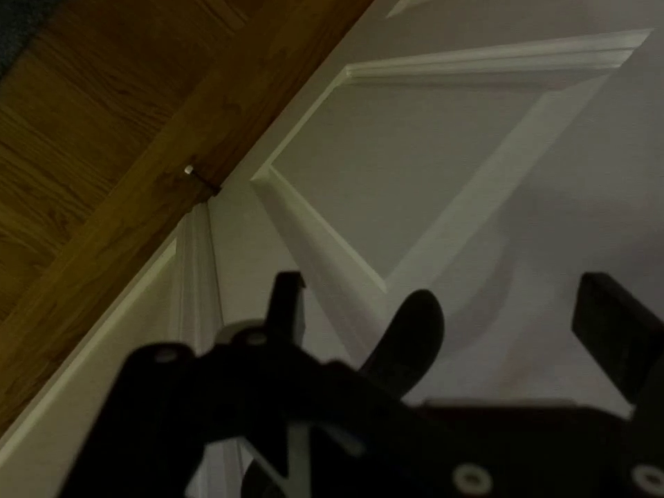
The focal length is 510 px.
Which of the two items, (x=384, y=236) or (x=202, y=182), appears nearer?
(x=384, y=236)

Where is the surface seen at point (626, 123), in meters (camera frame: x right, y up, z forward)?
(0.153, 0.065, 0.259)

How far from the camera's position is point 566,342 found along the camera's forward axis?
207mm

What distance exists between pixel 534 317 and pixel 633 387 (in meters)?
0.099

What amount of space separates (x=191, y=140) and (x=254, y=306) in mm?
651

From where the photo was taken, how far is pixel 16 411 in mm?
1112

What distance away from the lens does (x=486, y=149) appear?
34.1 centimetres

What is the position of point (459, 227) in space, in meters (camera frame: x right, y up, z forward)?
(0.079, 0.013, 0.311)

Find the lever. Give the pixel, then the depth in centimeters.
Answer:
[409,339], 19.1 centimeters

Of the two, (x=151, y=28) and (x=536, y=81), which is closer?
(x=536, y=81)

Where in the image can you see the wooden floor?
(75, 138)

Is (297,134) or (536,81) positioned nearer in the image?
(536,81)

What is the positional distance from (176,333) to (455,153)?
1.249 feet

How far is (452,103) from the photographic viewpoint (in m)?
0.434

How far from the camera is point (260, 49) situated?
102.4 cm

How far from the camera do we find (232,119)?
1049mm

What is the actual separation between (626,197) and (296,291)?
17.3 centimetres

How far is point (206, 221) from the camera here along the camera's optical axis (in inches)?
36.48

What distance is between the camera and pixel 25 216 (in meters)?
1.003
